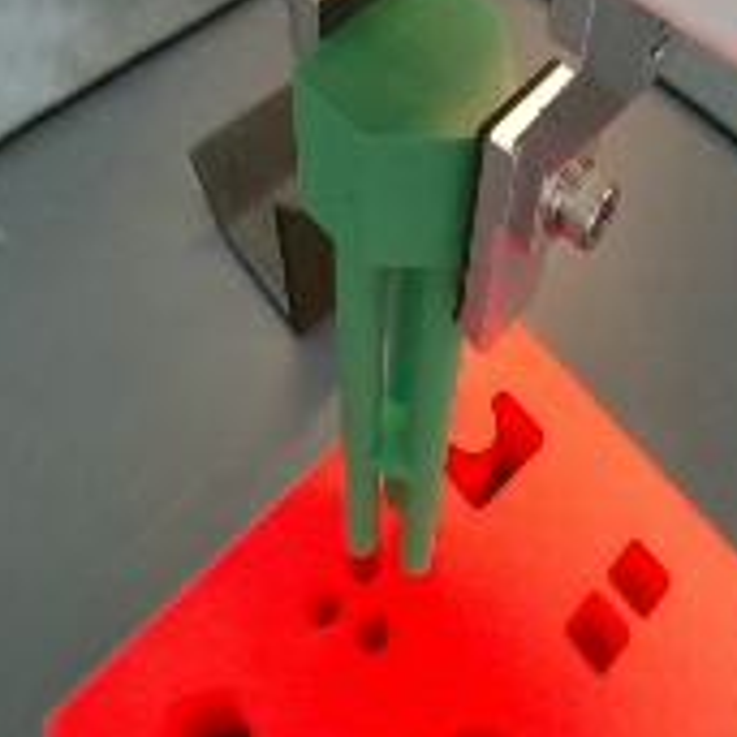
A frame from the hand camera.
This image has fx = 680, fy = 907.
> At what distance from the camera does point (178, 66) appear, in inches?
Approx. 19.3 inches.
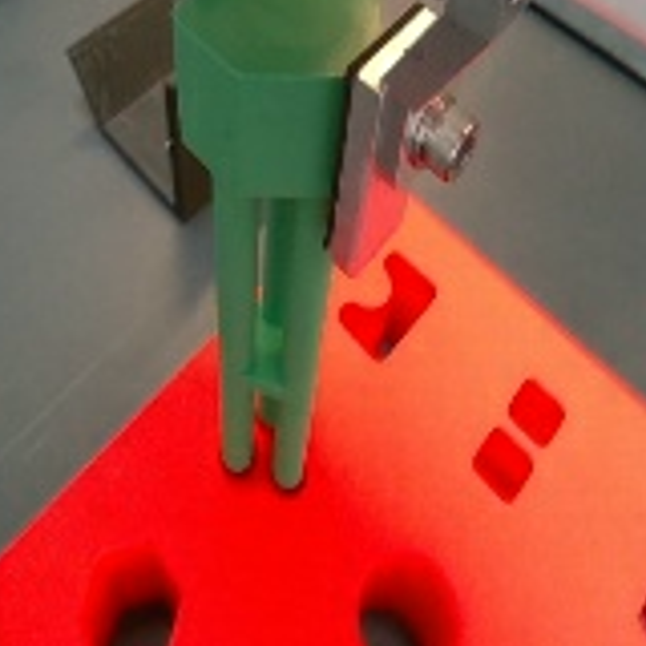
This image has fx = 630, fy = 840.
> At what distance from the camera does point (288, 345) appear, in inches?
Approx. 7.0 inches.
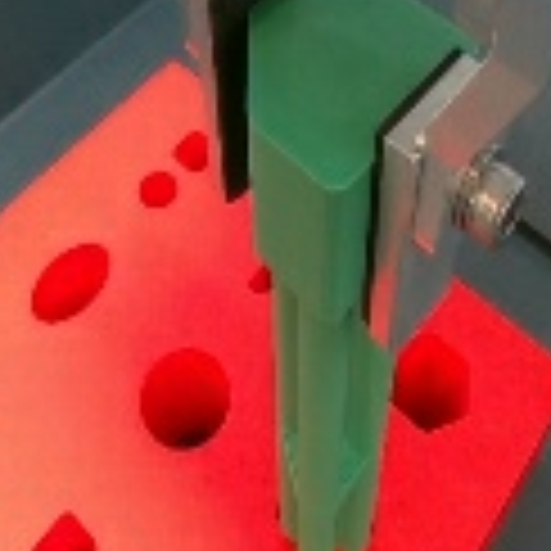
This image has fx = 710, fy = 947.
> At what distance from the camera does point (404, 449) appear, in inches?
Approx. 10.2 inches.
